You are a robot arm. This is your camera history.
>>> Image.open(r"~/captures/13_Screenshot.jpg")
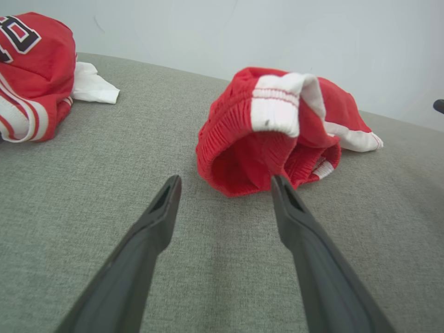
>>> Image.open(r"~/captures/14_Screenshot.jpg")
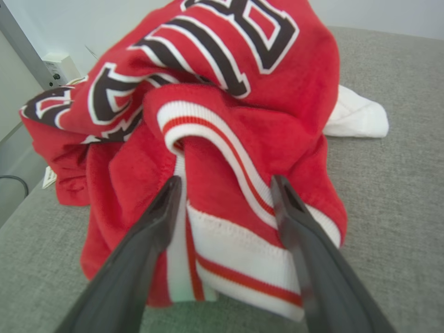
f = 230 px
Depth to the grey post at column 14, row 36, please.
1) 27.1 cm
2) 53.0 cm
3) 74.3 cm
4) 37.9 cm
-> 2)
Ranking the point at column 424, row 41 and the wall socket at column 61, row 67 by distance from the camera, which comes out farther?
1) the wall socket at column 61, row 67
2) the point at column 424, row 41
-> 1)
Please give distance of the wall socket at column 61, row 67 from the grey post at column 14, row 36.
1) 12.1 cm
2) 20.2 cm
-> 1)
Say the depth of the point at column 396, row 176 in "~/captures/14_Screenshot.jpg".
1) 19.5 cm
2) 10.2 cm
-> 2)
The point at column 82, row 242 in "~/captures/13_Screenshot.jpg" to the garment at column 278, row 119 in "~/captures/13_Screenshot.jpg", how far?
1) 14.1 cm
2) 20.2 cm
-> 1)
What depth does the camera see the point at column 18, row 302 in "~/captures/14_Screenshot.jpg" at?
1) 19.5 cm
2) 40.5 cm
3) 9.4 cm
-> 3)
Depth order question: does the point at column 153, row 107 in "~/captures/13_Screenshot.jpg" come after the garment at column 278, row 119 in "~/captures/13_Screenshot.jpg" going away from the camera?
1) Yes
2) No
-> 1)
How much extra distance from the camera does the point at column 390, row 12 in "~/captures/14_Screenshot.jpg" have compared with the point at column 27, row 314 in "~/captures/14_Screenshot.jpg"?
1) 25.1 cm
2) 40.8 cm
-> 1)
